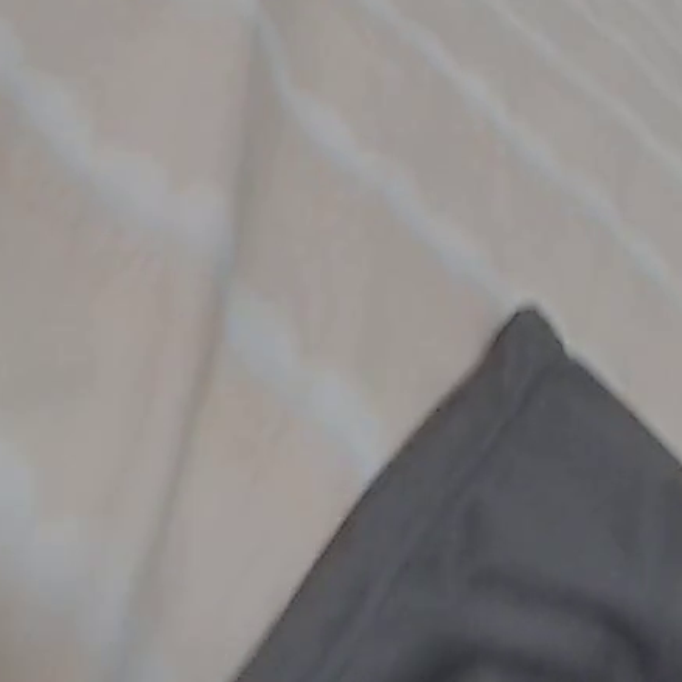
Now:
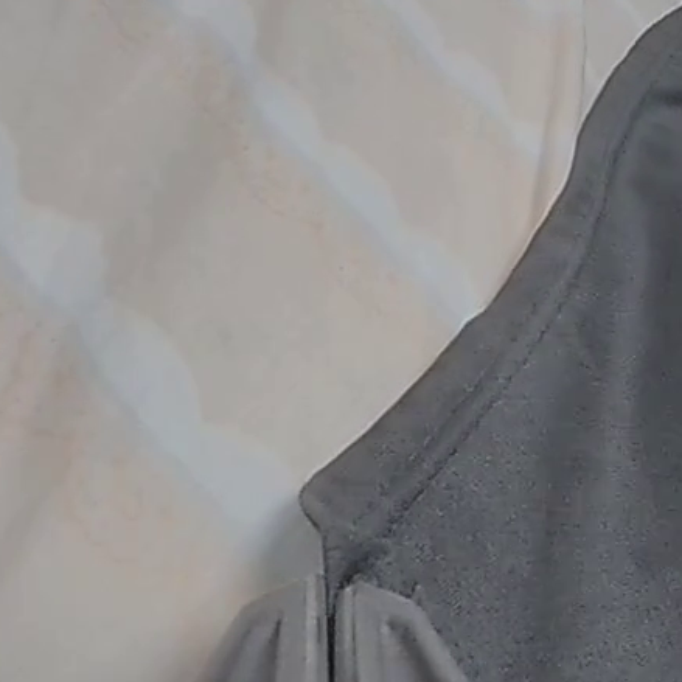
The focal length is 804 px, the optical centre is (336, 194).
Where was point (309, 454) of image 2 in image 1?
out of view
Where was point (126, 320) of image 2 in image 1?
out of view
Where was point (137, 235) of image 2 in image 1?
out of view
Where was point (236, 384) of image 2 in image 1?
out of view
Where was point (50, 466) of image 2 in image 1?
out of view
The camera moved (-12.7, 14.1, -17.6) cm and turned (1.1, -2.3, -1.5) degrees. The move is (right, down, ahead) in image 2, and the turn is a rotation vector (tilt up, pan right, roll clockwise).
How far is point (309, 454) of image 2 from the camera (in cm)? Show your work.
Same point in image 1: out of view, so can't triangulate
Estimated depth: about 14.3 cm
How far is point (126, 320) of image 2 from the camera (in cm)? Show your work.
Same point in image 1: out of view, so can't triangulate
Estimated depth: about 14.2 cm
